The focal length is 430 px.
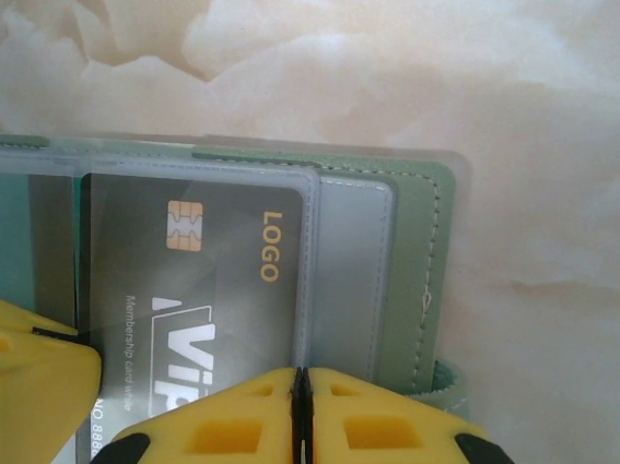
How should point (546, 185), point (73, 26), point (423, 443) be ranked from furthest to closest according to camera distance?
1. point (73, 26)
2. point (546, 185)
3. point (423, 443)

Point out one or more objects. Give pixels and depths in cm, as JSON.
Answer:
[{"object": "card holder", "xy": [416, 254], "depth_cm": 8.8}]

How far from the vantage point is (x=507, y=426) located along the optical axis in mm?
92

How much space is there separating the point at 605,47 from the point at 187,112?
0.283 feet

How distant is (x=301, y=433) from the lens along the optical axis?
0.287 feet

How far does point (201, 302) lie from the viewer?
97 millimetres

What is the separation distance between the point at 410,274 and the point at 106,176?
2.85 inches

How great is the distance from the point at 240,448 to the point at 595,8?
9.9 centimetres

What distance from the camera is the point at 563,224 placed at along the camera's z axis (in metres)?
0.084

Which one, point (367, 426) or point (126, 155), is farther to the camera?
point (126, 155)

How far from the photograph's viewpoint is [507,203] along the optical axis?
0.086 meters

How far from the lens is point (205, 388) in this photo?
9.9 centimetres

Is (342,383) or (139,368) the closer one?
(342,383)

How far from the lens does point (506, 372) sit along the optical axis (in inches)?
3.56

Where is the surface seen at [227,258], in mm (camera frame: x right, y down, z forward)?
(-18, 6, 95)

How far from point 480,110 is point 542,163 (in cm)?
1.6

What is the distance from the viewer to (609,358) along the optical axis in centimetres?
8.5

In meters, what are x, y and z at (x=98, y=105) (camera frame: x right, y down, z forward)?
(-0.054, -0.032, 0.107)
